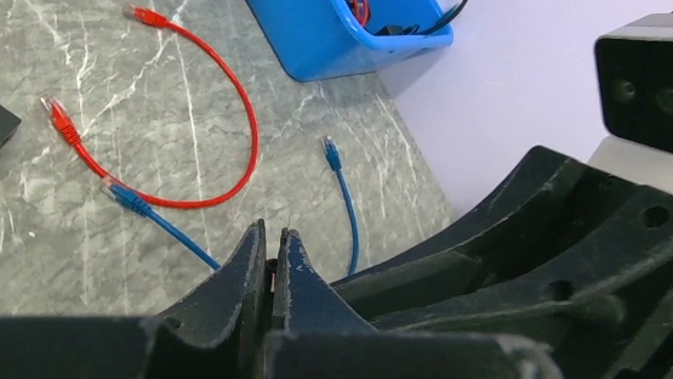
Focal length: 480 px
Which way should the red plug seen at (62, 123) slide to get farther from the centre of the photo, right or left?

left

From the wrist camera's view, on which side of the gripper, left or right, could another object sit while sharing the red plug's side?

left

